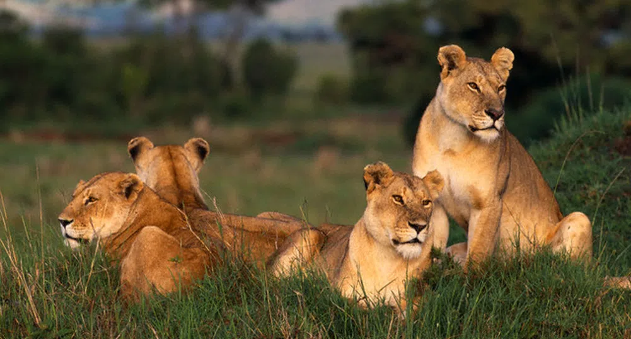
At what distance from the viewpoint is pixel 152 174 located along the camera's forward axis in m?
14.4

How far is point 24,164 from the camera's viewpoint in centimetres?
5784

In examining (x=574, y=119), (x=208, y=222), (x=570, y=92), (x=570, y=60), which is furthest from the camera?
(x=570, y=60)

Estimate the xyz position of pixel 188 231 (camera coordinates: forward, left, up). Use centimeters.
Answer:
(1240, 79, -39)

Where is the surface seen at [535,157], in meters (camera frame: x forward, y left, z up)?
(18.27, -2.01, 0.11)

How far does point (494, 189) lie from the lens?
12.3 m

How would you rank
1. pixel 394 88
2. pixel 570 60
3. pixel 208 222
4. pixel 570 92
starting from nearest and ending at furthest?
pixel 208 222
pixel 570 92
pixel 570 60
pixel 394 88

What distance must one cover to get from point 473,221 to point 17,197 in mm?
33695

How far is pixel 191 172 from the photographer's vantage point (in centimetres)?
1440

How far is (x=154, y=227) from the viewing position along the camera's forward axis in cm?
1145

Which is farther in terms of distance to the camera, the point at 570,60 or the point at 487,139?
the point at 570,60

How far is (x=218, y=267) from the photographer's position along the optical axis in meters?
11.4

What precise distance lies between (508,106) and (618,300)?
52.0 m

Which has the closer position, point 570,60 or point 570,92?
point 570,92

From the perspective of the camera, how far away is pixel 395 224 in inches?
405

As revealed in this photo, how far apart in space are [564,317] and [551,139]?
848 centimetres

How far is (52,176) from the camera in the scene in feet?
169

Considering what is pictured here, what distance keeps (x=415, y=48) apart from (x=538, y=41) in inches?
388

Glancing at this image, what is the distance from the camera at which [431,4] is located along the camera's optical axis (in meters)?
68.1

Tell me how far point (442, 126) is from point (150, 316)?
8.48 feet

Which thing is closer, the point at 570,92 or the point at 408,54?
the point at 570,92

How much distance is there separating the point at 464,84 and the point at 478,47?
163 feet

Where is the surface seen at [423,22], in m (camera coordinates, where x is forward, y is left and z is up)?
(70.56, -3.83, 5.17)
